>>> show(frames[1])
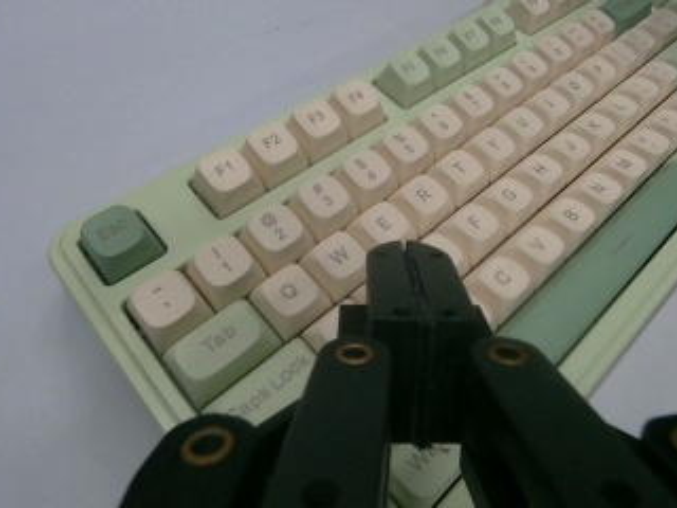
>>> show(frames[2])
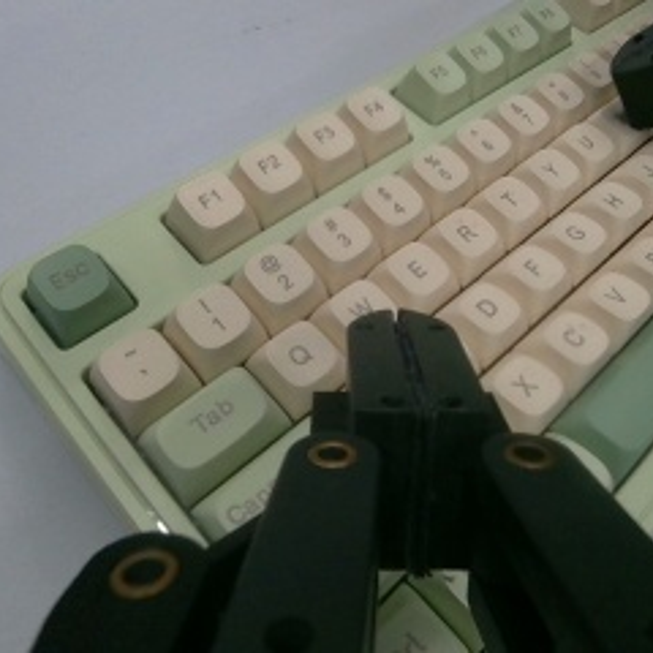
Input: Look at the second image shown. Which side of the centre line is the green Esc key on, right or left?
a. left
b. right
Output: a.
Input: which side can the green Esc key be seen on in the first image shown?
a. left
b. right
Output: a.
